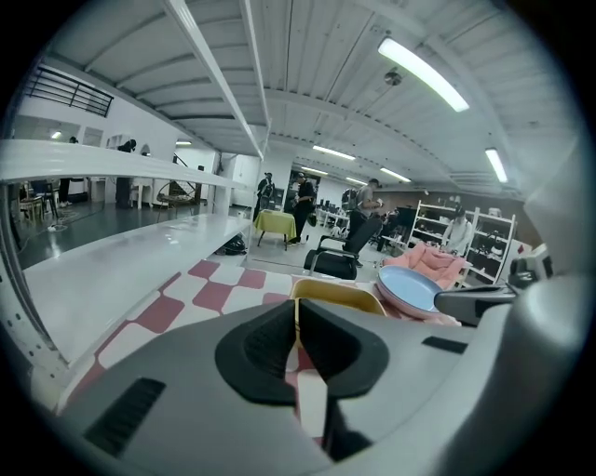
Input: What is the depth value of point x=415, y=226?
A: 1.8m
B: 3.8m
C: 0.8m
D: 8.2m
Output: B
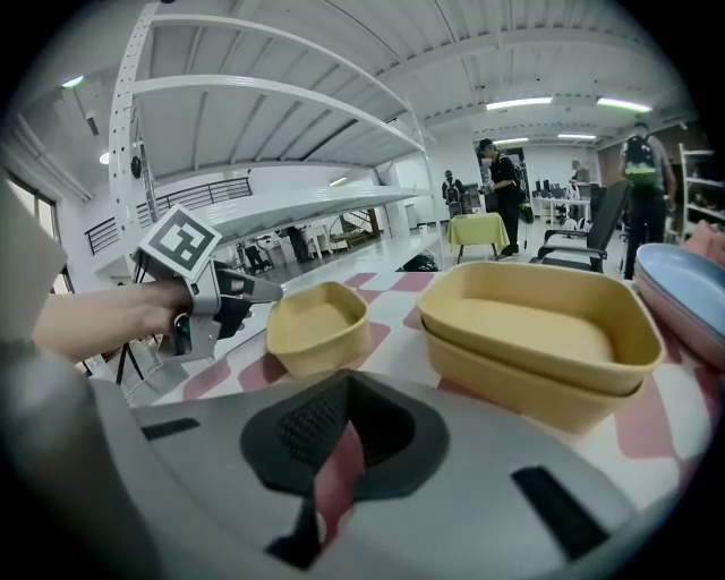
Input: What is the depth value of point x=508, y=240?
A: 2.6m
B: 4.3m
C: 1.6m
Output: C
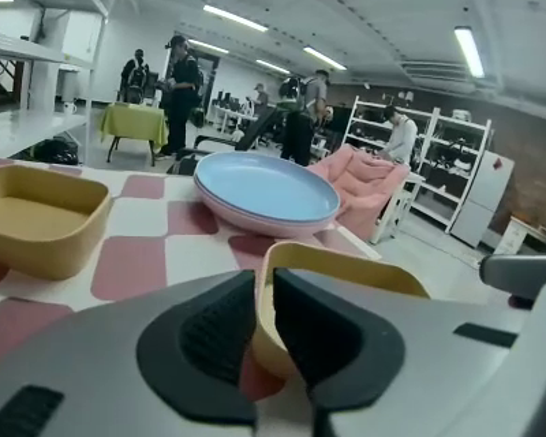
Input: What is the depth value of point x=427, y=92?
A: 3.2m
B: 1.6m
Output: A
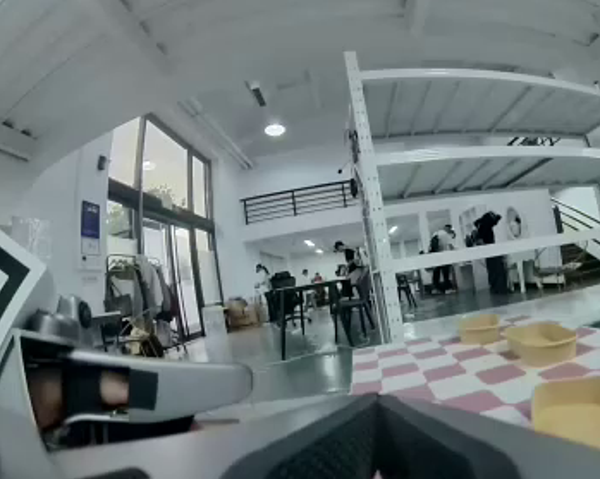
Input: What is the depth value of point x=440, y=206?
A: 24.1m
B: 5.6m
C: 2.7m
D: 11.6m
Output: B
